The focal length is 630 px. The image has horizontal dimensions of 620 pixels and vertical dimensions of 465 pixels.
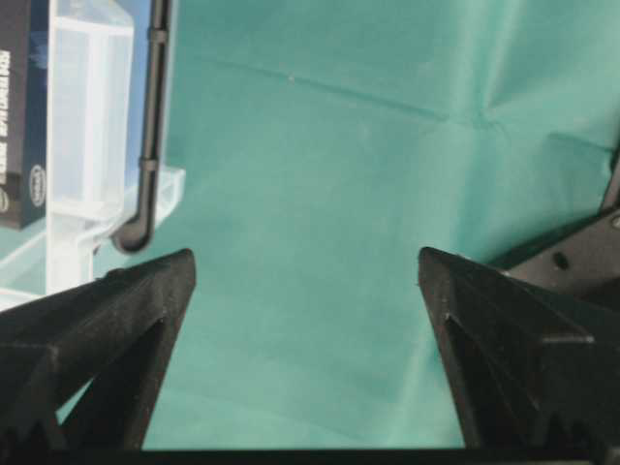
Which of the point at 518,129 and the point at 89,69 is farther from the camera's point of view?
the point at 518,129

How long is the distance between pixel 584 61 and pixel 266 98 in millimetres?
183

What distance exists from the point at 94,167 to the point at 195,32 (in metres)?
0.162

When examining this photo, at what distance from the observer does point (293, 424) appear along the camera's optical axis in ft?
1.521

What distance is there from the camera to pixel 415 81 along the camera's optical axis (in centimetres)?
36.7

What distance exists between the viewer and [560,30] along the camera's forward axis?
35.0 cm

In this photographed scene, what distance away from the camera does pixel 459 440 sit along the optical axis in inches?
17.67

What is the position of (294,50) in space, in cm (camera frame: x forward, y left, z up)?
(36.9, 0.7, 11.1)

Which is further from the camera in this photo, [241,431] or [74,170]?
[241,431]

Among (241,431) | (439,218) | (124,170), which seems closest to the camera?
(124,170)

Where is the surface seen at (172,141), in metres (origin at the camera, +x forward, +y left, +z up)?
(0.397, 0.084, 0.062)

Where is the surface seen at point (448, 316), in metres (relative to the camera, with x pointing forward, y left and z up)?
(0.141, -0.032, -0.017)

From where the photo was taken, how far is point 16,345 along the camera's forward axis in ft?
0.301

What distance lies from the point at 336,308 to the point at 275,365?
0.065 meters

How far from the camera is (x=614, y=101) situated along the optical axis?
35.9 cm

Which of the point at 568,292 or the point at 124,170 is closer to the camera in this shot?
the point at 124,170

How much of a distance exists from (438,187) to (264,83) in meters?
0.123

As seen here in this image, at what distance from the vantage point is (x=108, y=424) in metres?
0.118

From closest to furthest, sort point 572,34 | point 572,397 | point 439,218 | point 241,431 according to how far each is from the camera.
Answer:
point 572,397
point 572,34
point 439,218
point 241,431

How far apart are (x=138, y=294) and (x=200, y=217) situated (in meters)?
0.294

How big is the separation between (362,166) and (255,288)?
0.112m

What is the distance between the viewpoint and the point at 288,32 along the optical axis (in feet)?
1.201

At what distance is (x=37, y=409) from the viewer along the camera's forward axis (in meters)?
0.086
